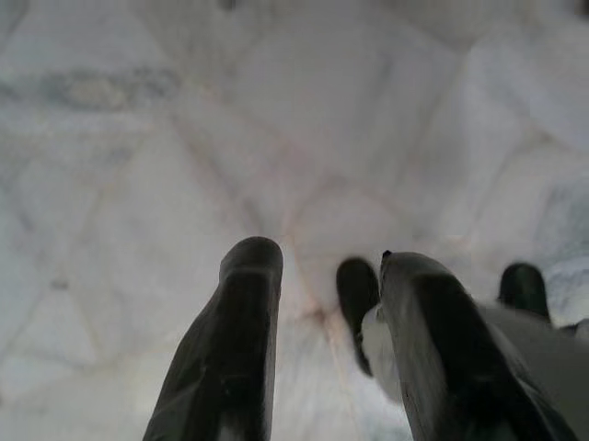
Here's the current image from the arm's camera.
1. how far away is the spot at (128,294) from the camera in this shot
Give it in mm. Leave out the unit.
669
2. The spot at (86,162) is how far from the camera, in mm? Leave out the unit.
678
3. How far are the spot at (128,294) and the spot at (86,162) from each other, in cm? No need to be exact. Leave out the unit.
25
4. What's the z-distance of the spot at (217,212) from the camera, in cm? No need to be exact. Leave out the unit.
66
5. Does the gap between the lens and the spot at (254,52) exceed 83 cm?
No
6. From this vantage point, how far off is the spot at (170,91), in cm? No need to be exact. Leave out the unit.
67
